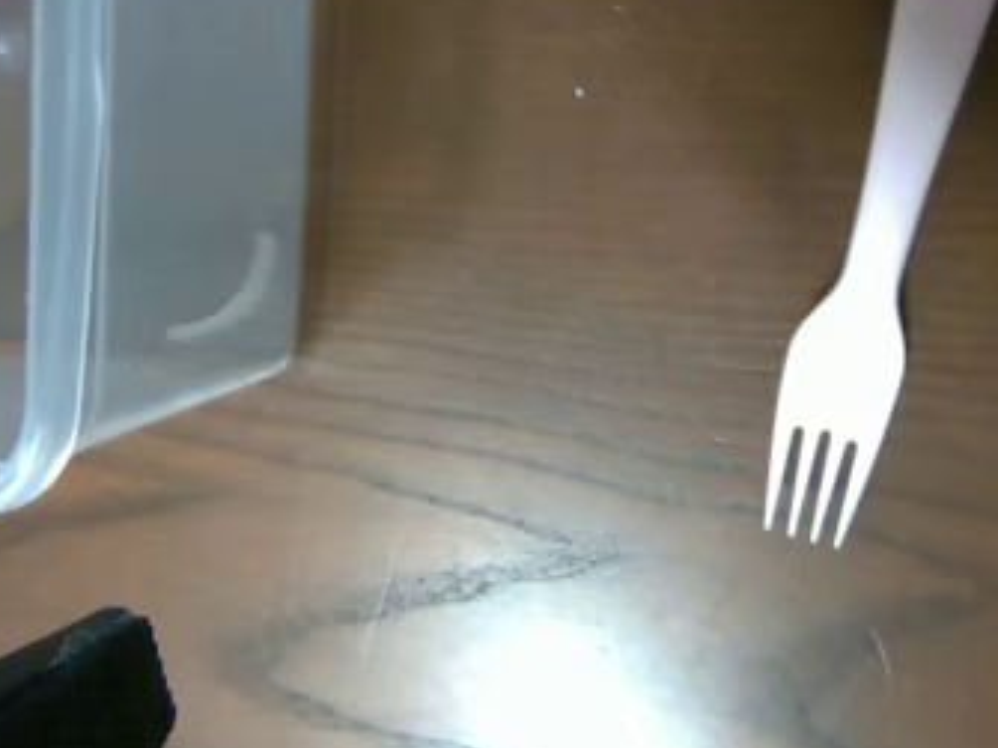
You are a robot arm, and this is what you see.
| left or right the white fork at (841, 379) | right |
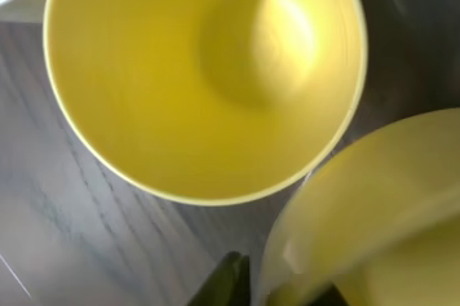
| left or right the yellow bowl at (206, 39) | left |
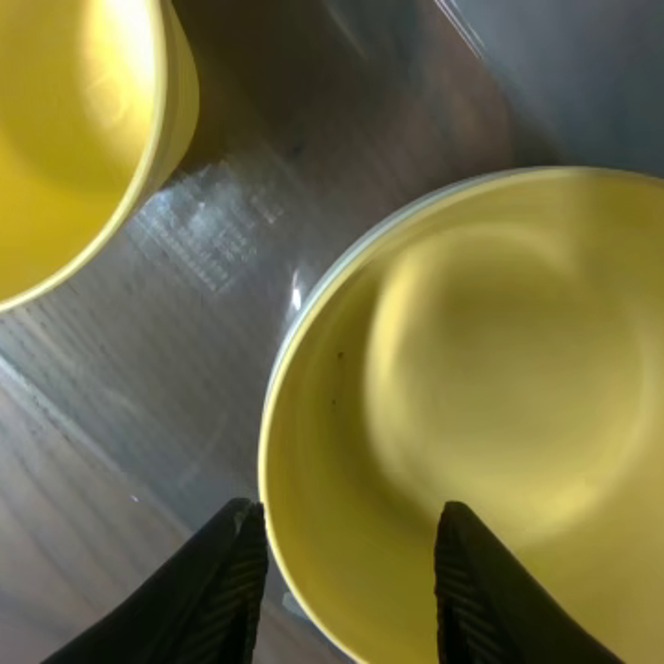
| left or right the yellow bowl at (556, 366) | right |
